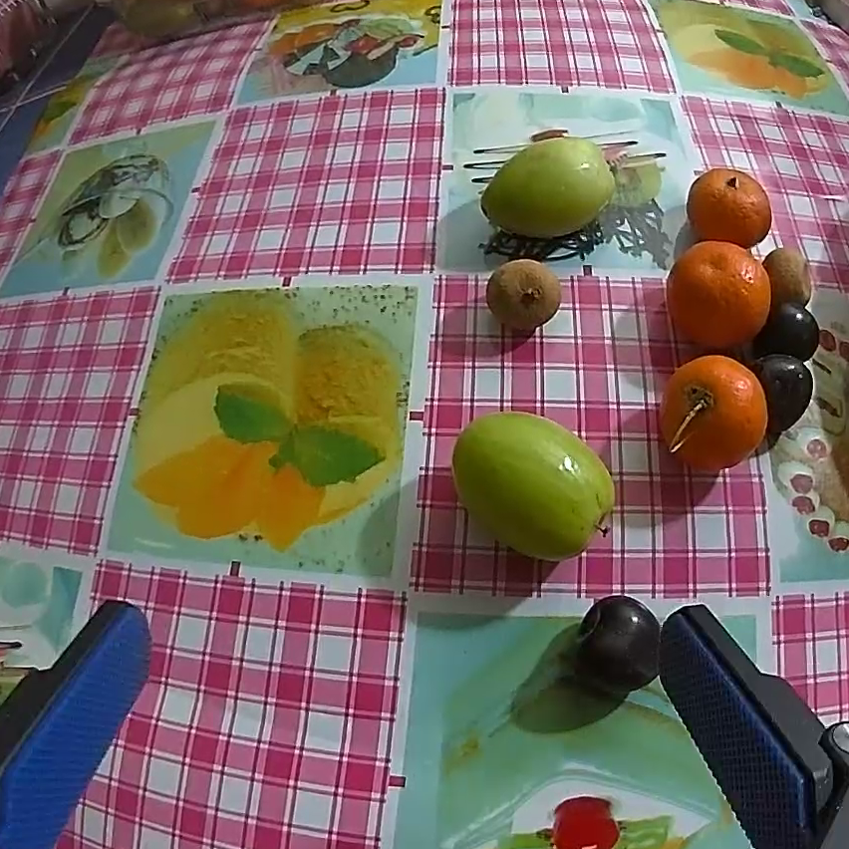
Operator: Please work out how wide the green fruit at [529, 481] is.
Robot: about 4.9 centimetres
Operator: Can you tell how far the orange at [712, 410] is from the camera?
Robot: about 17.1 centimetres
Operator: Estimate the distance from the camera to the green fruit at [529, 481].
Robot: about 16.8 centimetres
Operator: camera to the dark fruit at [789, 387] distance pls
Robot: about 17.9 centimetres
